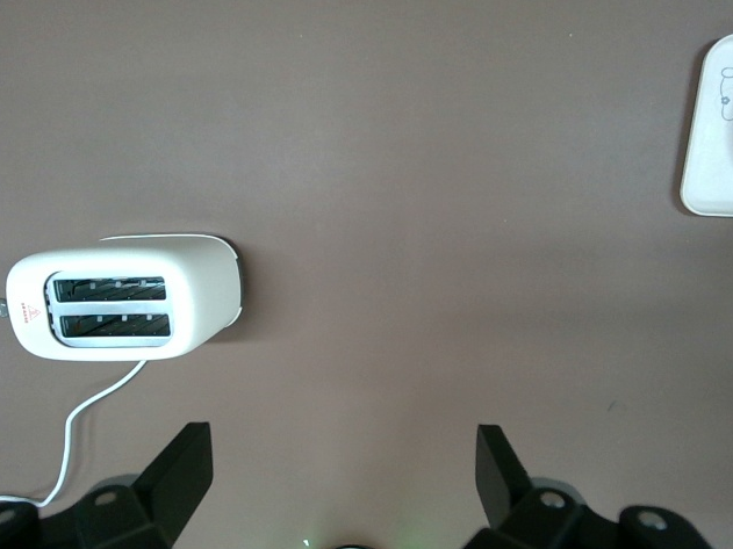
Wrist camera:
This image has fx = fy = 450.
If you measured straight from the surface at (566, 413) to the surface at (534, 49) with a ruler, what would you get?
A. 104.5 cm
B. 50.4 cm
C. 449.7 cm
D. 216.8 cm
Answer: B.
Could you estimate how far the surface at (570, 293) is from the camera?
A. 61.9 cm
B. 32.7 cm
Answer: A.
I want to know how far the surface at (110, 225) is from the camera.
A. 139.7 cm
B. 29.7 cm
C. 303.0 cm
D. 64.4 cm
Answer: D.
How far into the scene is the surface at (238, 145), counting from the camera?
A. 16.9 cm
B. 39.9 cm
C. 26.0 cm
D. 61.4 cm
Answer: D.
Looking at this photo, what's the depth of the surface at (719, 279)?
A. 60.3 cm
B. 27.5 cm
C. 89.5 cm
D. 40.7 cm
Answer: A.
What's the distance from my viewpoint to the surface at (566, 413)?
A. 64.9 cm
B. 30.1 cm
Answer: A.
Distance of the surface at (466, 212) from the lens?
A. 34.4 cm
B. 61.0 cm
C. 19.4 cm
D. 10.9 cm
Answer: B.
